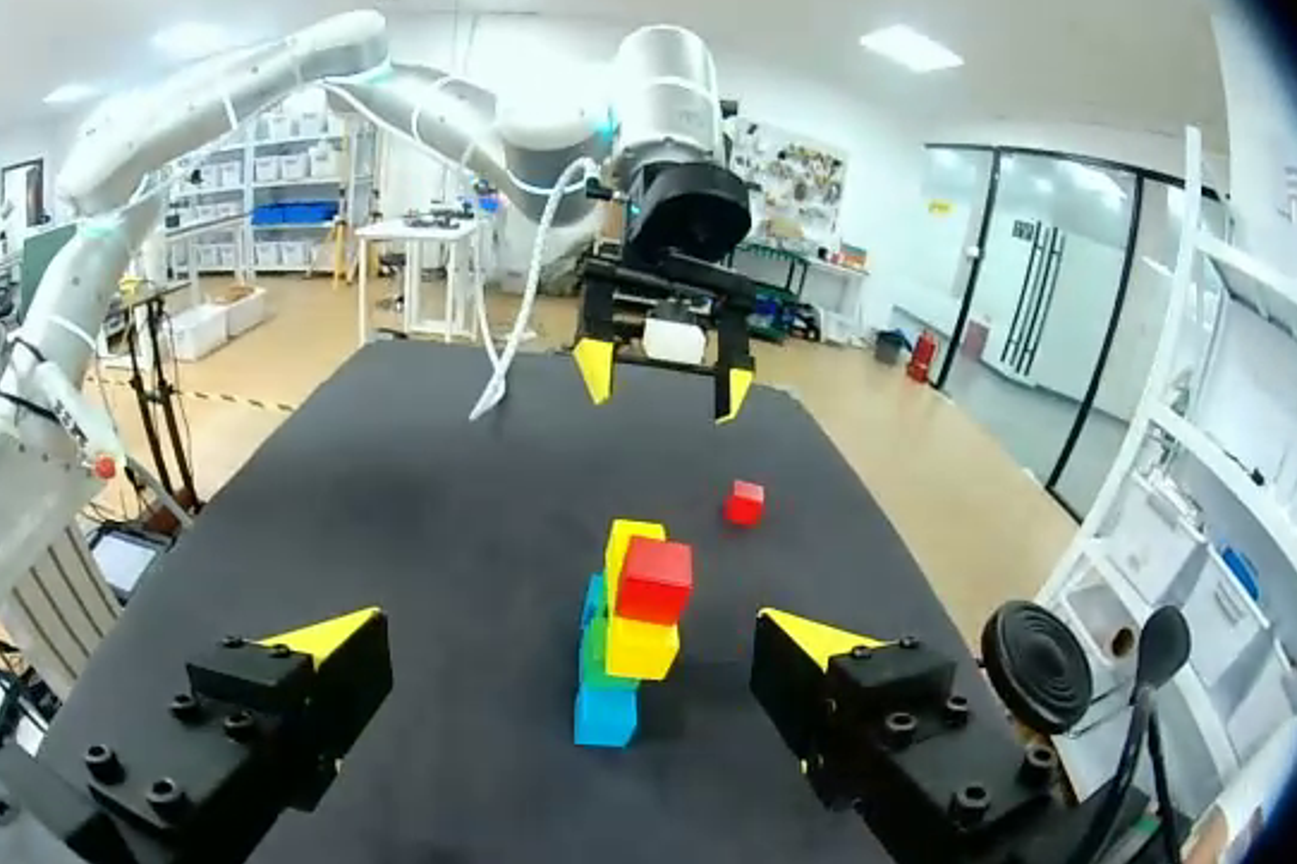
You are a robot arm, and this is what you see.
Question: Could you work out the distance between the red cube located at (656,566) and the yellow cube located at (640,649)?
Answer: Straight line: 42 millimetres.

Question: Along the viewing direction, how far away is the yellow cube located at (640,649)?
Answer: Roughly 223 millimetres from the viewpoint.

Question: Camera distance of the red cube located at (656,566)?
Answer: Approximately 223 millimetres.

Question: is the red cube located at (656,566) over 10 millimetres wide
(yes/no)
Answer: Yes.

